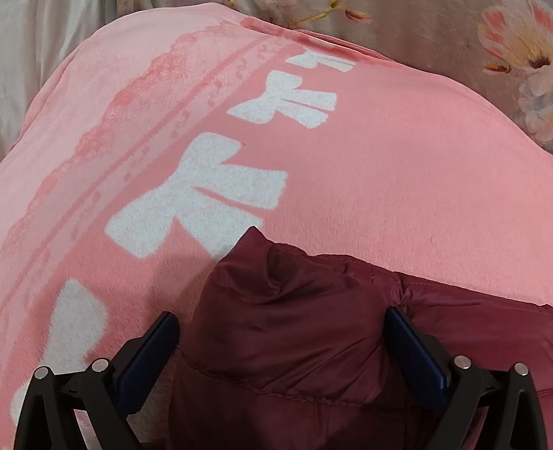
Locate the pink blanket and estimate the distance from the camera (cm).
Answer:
(400, 186), 18.0 cm

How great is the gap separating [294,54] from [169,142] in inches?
9.55

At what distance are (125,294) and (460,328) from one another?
191 millimetres

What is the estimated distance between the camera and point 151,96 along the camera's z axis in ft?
0.713

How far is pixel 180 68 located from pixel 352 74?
22.2cm

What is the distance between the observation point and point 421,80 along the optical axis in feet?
0.957

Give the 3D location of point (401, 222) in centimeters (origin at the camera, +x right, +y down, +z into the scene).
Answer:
(8.8, -0.3, 15.9)

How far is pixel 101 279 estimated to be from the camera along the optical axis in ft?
0.370

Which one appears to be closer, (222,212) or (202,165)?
(222,212)

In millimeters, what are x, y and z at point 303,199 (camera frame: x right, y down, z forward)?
(18, -17, 163)

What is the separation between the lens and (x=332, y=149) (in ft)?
0.656

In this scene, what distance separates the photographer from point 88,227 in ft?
0.440

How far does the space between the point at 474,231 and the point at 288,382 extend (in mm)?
184

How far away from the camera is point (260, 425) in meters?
0.075

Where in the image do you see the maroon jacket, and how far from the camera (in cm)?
(291, 340), 9.8 cm

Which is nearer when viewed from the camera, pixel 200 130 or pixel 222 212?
pixel 222 212

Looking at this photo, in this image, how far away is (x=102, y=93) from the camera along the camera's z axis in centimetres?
20.7

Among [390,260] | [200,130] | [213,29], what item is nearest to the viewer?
[390,260]

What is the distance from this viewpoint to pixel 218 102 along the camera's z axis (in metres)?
0.232
